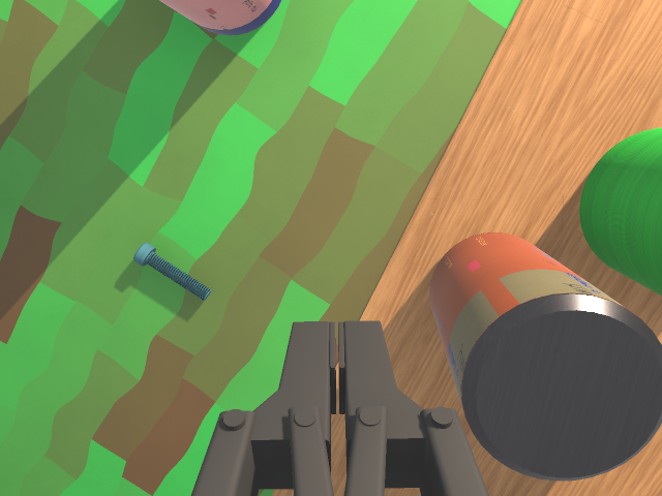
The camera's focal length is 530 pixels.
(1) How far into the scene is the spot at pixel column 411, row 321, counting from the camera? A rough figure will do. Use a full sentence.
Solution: The distance between the lens and the spot at pixel column 411, row 321 is 30 cm.
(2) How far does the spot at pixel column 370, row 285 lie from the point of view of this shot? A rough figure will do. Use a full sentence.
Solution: In camera coordinates, the spot at pixel column 370, row 285 has a depth of 29 cm.
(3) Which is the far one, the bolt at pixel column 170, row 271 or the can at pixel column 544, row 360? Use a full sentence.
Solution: From the camera's viewpoint, the farther of the bolt at pixel column 170, row 271 and the can at pixel column 544, row 360 is the bolt.
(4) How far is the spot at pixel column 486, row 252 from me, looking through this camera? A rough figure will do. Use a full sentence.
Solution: The camera sees the spot at pixel column 486, row 252 at a depth of 24 cm.
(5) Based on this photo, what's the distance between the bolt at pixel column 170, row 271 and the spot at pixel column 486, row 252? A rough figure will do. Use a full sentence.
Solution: The estimated distance from the spot at pixel column 486, row 252 to the bolt at pixel column 170, row 271 is 17 cm.
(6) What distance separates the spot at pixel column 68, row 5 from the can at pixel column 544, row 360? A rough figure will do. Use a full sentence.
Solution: The distance separating the spot at pixel column 68, row 5 and the can at pixel column 544, row 360 is roughly 29 cm.
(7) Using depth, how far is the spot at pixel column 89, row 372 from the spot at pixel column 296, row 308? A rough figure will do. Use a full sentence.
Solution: The 3D distance between the spot at pixel column 89, row 372 and the spot at pixel column 296, row 308 comes to 14 cm.
